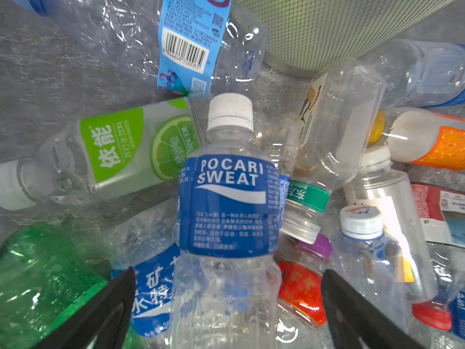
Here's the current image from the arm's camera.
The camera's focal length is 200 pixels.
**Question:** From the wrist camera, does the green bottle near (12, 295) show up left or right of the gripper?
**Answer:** Left.

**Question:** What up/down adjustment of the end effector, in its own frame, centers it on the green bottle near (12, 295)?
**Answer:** 24 mm down.

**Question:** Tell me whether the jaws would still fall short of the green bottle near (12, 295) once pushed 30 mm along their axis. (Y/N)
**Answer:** N.

